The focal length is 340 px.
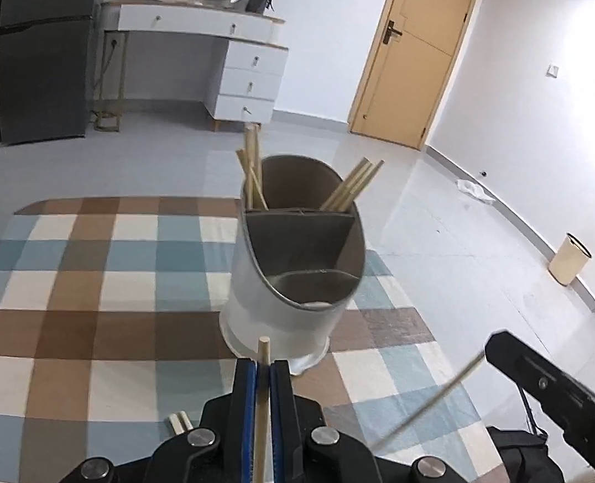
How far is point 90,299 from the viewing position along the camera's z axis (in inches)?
12.53

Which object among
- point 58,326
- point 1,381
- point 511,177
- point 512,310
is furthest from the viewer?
point 511,177

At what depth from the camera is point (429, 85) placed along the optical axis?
8.899 ft

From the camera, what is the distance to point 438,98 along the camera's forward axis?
283.5 cm

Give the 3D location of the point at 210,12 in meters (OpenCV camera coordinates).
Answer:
(-0.378, -1.148, 1.366)

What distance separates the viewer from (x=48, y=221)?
39.8cm

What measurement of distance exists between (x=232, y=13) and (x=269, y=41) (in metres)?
0.261

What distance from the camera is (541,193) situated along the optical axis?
211.9 cm

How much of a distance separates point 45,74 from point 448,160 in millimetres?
3101

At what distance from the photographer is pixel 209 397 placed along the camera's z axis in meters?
0.275

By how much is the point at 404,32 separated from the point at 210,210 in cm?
264.0

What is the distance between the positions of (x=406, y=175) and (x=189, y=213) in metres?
2.008

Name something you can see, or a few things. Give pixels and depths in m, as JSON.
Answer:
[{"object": "checked tabletop", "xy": [67, 353], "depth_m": 0.258}, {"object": "utensil holder", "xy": [293, 275], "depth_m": 0.271}]

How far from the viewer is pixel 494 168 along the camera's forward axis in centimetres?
249.5

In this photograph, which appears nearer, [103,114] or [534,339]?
[534,339]

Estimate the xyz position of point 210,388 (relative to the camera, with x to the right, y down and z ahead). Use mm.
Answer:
(-78, 134, 283)

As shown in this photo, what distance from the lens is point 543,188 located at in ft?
6.879

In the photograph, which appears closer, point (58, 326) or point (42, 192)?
point (58, 326)
